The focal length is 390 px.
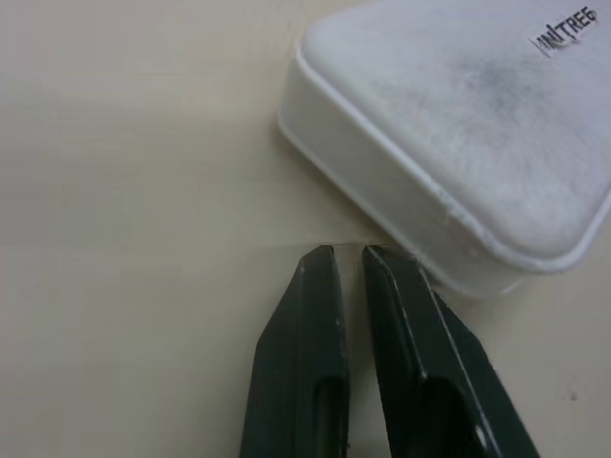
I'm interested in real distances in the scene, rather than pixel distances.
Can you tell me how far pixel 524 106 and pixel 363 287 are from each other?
6.0 centimetres

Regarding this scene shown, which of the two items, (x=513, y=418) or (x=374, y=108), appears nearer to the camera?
(x=513, y=418)

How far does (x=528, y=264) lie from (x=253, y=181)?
0.068 meters

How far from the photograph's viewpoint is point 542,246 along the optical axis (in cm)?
7.4

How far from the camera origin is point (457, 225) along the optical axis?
0.078 m

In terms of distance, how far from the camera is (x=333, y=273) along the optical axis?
0.075 metres

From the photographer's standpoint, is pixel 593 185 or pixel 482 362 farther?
pixel 593 185

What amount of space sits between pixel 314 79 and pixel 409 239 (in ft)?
0.141

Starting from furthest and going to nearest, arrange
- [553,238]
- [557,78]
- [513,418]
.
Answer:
[557,78] → [553,238] → [513,418]

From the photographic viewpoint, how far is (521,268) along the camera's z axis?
0.076m

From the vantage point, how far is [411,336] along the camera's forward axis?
0.203 ft

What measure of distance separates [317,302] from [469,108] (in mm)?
58

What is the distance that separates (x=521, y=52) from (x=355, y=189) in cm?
6.2

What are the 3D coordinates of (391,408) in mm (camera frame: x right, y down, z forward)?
(15, 32, 68)

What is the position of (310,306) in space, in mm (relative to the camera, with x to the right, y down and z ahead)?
(1, 14, 67)

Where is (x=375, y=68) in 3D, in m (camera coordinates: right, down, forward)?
(0.016, -0.037, 0.087)

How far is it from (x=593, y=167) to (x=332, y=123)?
0.206ft

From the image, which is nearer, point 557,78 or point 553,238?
point 553,238

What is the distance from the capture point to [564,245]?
0.076 metres

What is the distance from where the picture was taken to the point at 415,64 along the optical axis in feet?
0.299

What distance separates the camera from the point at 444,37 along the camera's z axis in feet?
0.326

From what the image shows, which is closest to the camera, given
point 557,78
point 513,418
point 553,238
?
point 513,418

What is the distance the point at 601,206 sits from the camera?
0.085 m
